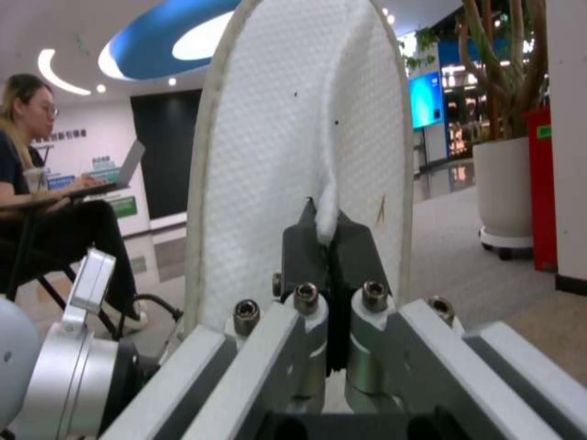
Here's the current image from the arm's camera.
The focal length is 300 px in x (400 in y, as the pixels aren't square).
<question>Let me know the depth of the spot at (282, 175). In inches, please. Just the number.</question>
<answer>5.6</answer>
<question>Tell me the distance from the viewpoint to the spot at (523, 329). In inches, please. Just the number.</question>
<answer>36.3</answer>
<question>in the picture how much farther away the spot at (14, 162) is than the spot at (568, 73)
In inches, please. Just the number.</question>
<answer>10.2</answer>
